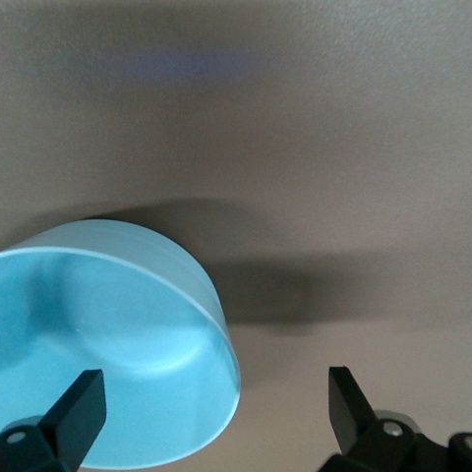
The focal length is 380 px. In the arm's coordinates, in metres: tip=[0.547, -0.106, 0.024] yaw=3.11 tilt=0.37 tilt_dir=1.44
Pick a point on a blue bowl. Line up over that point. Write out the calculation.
Blue bowl: pixel (94, 294)
Going straight down, the gripper lands at: (218, 364)
Gap right in the image ≈ -0.060 m
Gap up in the image ≈ 0.023 m
Image right, in the arm's axes = (cos(yaw), sin(yaw)) = (cos(3.11), sin(3.11)) = (-1.000, 0.032)
Image up, in the arm's axes = (-sin(yaw), cos(yaw)) = (-0.032, -1.000)
Move = gap right × image right + gap up × image up = -0.060 × (-1.000, 0.032) + 0.023 × (-0.032, -1.000) = (0.059, -0.025) m
Target = tip + move = (0.547, -0.106) + (0.059, -0.025) = (0.606, -0.131) m
Distance to move = √(0.059² + (-0.025)²) = 0.064 m
Lined up already (within 0.02 m)? 0.064 ≥ 0.02, so no
